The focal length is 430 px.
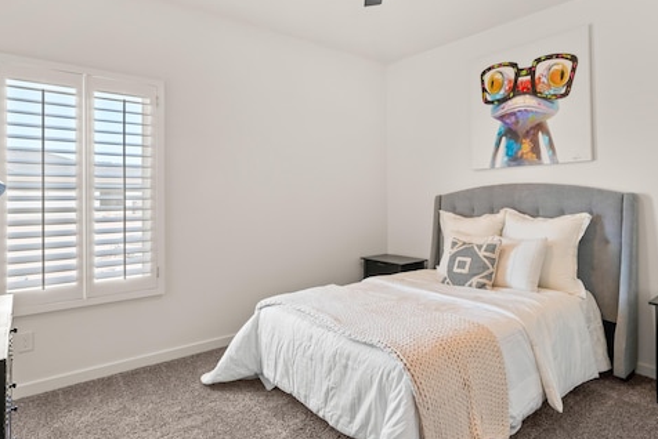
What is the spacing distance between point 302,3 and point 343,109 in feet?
3.99

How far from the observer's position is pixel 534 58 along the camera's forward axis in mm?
3215

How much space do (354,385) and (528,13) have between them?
308 cm

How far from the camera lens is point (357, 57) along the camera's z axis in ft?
14.2

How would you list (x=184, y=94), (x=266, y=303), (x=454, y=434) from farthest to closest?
(x=184, y=94), (x=266, y=303), (x=454, y=434)

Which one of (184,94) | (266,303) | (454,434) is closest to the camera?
(454,434)

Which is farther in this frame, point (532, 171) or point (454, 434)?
point (532, 171)

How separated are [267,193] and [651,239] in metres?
2.87

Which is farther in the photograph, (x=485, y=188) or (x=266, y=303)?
(x=485, y=188)

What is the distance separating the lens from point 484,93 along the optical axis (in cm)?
357

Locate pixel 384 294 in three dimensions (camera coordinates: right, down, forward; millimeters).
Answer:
(359, 473, 2687)

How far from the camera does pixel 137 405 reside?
2.61 meters

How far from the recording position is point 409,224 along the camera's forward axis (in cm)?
436

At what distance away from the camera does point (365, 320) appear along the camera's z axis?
217 cm

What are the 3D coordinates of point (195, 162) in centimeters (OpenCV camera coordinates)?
(-101, -44, 335)

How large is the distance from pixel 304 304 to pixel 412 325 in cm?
70

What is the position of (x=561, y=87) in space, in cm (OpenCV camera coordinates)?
(175, -99, 307)

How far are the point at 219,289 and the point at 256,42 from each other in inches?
81.5

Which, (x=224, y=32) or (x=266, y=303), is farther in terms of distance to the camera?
(x=224, y=32)

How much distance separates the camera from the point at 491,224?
3.25m

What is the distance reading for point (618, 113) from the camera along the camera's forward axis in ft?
9.28

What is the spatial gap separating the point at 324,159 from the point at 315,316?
6.87 ft

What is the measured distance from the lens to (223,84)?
347 cm
